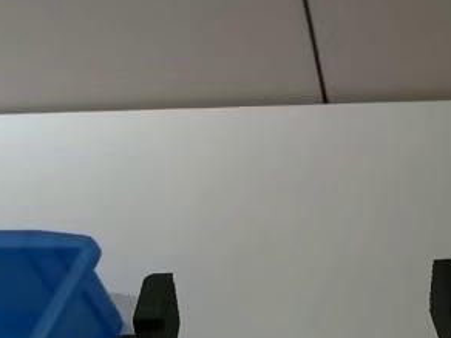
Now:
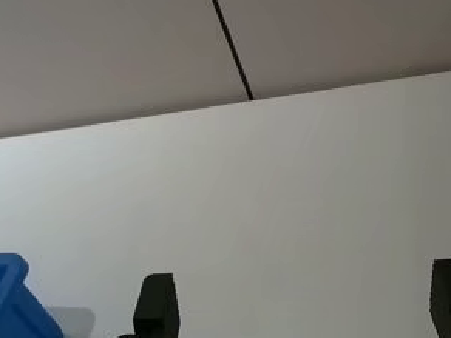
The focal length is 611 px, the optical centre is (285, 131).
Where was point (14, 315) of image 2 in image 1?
[83, 301]
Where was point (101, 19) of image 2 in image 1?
[184, 4]
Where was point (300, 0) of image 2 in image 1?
[394, 7]
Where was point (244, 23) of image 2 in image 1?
[332, 24]
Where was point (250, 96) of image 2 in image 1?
[326, 99]
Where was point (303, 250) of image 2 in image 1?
[378, 268]
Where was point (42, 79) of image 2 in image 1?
[115, 57]
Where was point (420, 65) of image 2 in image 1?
out of view
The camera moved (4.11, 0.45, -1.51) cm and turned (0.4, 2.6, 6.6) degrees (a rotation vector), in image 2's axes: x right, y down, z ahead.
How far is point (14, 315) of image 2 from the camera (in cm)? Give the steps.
Same point in image 1: (83, 301)
Lens distortion: small
With the camera's turn undone = (83, 301) rotated by (-0.4, -2.6, -6.6) degrees = (73, 332)
Disparity in x = 73 - 14 = 59 px
Pixels from centre = 73 - 285 = -212 px
Depth = (focal length * move right - pixels from centre * move ahead) / disparity = (611 * 4.11 - (-212) * (-1.51)) / 59 = (2511.21 - 320.12) / 59 = 2191.09 / 59 = 37.1 cm
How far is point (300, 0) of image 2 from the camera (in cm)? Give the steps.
Same point in image 1: (394, 7)
Lens distortion: small
With the camera's turn undone = (394, 7) rotated by (-0.4, -2.6, -6.6) degrees = (351, 2)
Disparity in x = 351 - 300 = 51 px
Pixels from centre = 351 - 285 = 66 px
Depth = (focal length * move right - pixels from centre * move ahead) / disparity = (611 * 4.11 - 66 * (-1.51)) / 51 = (2511.21 - (-99.66)) / 51 = 2610.87 / 51 = 51.2 cm
